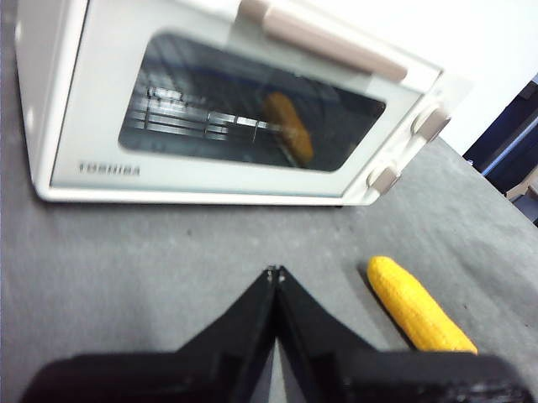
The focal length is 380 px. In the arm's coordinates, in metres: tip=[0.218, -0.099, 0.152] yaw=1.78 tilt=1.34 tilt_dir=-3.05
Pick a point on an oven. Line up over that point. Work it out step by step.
Oven: at (102, 151)
Spot straight below the gripper: below the picture
Gap right in the picture ≈ -0.092 m
Gap up in the picture ≈ 0.141 m
Picture right, in the arm's axes = (cos(yaw), sin(yaw)) = (cos(1.78), sin(1.78)) = (-0.208, 0.978)
Picture up, in the arm's axes = (-sin(yaw), cos(yaw)) = (-0.978, -0.208)
Move = gap right × picture right + gap up × picture up = -0.092 × (-0.208, 0.978) + 0.141 × (-0.978, -0.208) = (-0.119, -0.119) m
Target = tip + move = (0.218, -0.099) + (-0.119, -0.119) = (0.099, -0.218) m
Length of the move = √((-0.119)² + (-0.119)²) = 0.168 m
Lined up already (within 0.02 m)? 0.168 ≥ 0.02, so no
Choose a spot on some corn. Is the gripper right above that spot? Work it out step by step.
Corn: at (416, 306)
Spot straight below the gripper: below the picture
Gap right in the picture ≈ 0.209 m
Gap up in the picture ≈ 0.157 m
Picture right, in the arm's axes = (cos(yaw), sin(yaw)) = (cos(1.78), sin(1.78)) = (-0.208, 0.978)
Picture up, in the arm's axes = (-sin(yaw), cos(yaw)) = (-0.978, -0.208)
Move = gap right × picture right + gap up × picture up = 0.209 × (-0.208, 0.978) + 0.157 × (-0.978, -0.208) = (-0.197, 0.172) m
Target = tip + move = (0.218, -0.099) + (-0.197, 0.172) = (0.021, 0.073) m
Length of the move = √((-0.197)² + 0.172²) = 0.262 m
Lined up (within 0.02 m)? 0.262 ≥ 0.02, so no
